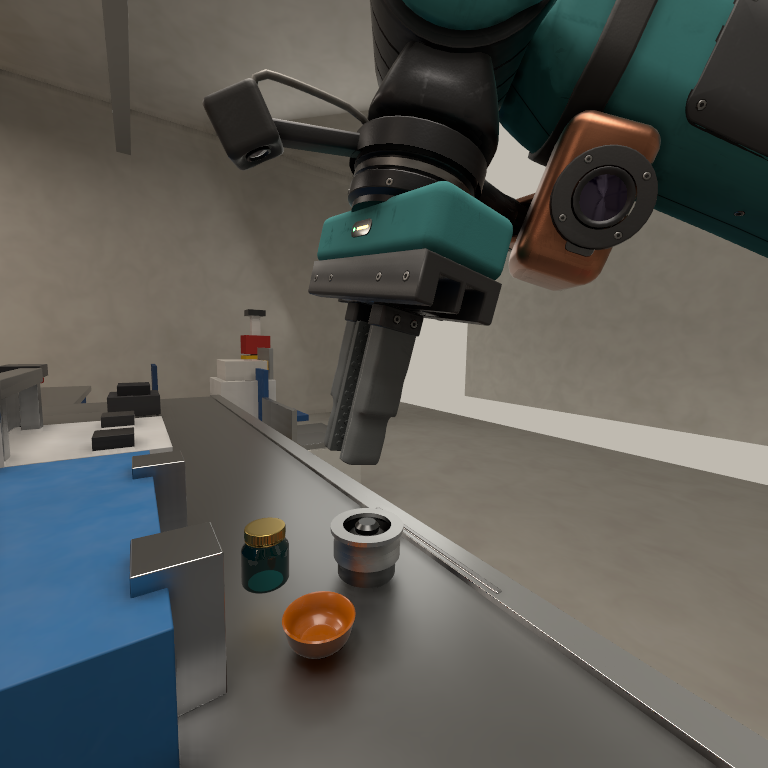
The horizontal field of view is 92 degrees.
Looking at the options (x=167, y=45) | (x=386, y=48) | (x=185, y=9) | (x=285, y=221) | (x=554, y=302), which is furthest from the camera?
(x=554, y=302)

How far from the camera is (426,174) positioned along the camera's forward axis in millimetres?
164

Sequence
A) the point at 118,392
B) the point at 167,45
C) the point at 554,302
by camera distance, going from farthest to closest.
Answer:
the point at 554,302 → the point at 167,45 → the point at 118,392

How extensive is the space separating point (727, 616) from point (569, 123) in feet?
8.16

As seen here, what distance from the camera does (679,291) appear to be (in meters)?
5.63

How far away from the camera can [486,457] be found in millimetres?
4145

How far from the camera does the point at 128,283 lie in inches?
193.33

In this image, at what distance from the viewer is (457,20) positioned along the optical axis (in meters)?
0.15

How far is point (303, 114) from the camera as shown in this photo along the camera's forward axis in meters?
4.79

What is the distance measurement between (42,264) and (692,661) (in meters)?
6.61

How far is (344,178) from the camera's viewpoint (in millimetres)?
6482

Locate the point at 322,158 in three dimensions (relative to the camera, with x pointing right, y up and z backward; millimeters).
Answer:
(-987, 3619, -5912)

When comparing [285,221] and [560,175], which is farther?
[285,221]

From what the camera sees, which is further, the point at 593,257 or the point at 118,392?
the point at 118,392

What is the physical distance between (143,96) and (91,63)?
22.34 inches

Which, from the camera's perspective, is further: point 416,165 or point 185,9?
point 185,9

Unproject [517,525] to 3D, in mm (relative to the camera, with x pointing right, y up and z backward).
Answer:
(929, -985, -2564)

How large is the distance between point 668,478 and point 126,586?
4467mm

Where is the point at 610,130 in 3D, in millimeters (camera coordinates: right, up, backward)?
(93, 104, -151)

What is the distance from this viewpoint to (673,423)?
5760 mm

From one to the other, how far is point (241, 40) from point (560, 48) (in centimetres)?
499.3

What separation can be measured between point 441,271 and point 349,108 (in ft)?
0.32

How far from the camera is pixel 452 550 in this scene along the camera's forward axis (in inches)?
26.09
